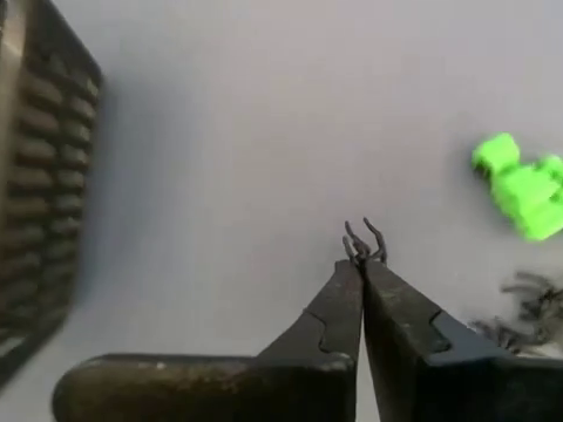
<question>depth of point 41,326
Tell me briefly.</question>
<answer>10.8cm.</answer>
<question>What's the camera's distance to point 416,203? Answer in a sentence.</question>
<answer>I'd say 11.8cm.</answer>
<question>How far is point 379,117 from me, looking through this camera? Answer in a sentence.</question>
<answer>The camera is 11.8cm from point 379,117.</answer>
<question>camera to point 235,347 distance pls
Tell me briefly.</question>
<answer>Approximately 12.3cm.</answer>
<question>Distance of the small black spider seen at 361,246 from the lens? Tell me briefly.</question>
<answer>About 11.9cm.</answer>
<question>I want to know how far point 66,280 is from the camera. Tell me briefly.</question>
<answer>Approximately 11.9cm.</answer>
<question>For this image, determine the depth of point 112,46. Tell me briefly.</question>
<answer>Approximately 12.0cm.</answer>
